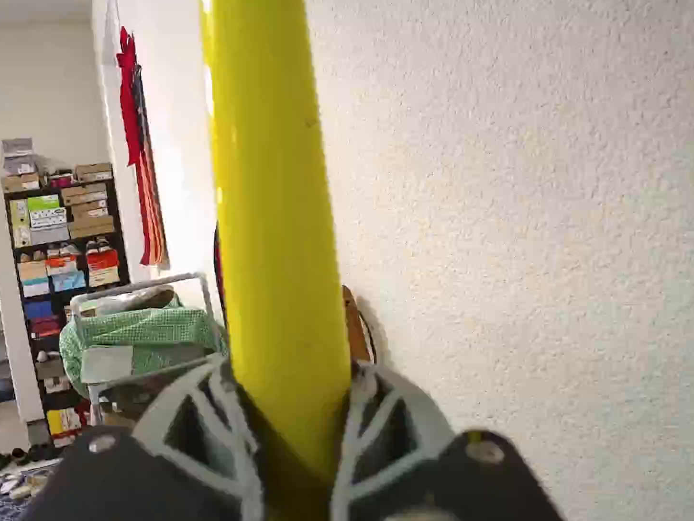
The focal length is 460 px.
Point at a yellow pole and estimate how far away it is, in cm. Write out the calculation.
Pixel: (277, 228)
Edges: (216, 185), (325, 171)
Span in pixels = √((325 - 216)² + (185 - 171)²) = 110 px
Actual span ≈ 2.3 cm
Distance = focal length · actual span / span in pixels = 460 · 2.3 / 110 = 9.6 cm
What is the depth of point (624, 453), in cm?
25.8
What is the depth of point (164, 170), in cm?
147.8
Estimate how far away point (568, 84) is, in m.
0.268
